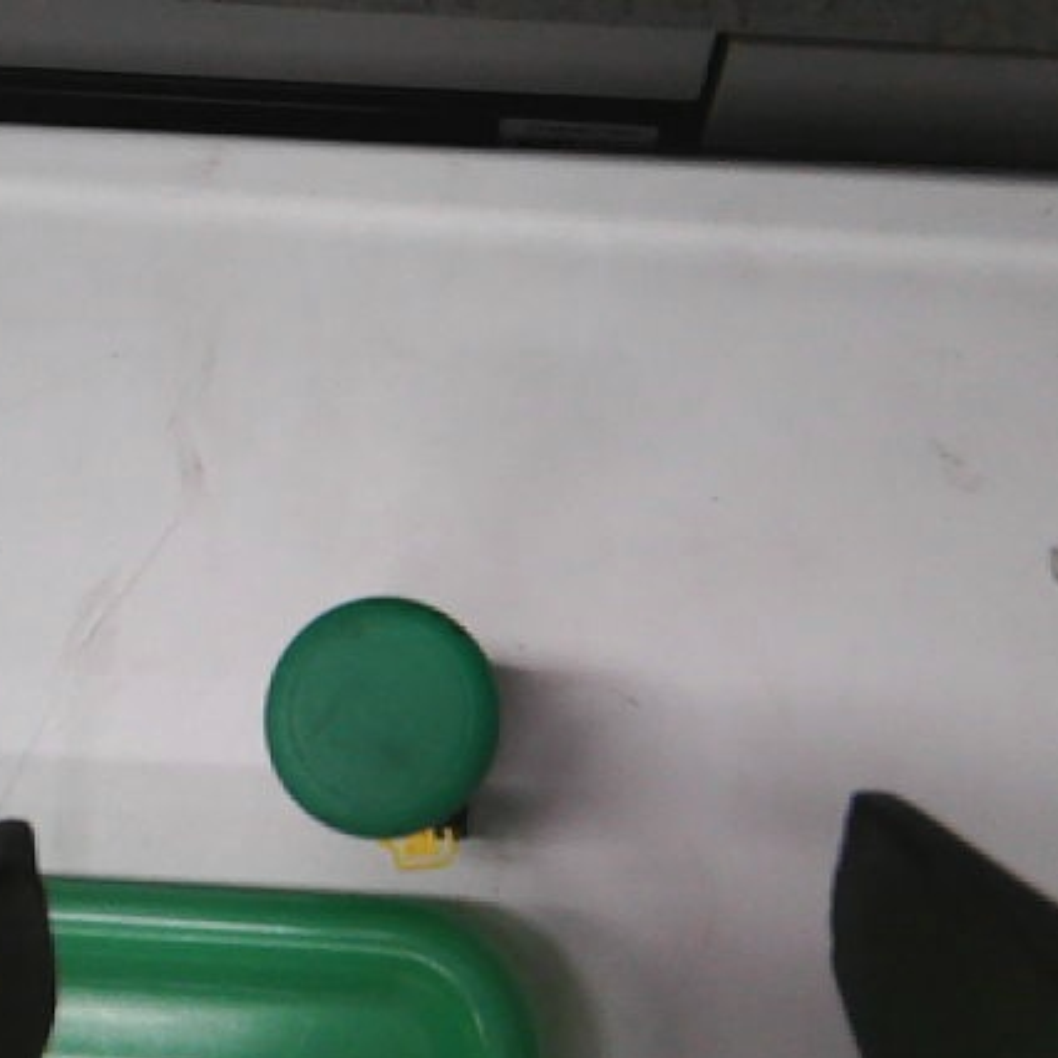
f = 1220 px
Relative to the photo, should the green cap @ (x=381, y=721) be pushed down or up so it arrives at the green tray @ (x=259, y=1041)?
down
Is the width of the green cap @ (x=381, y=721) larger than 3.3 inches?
no
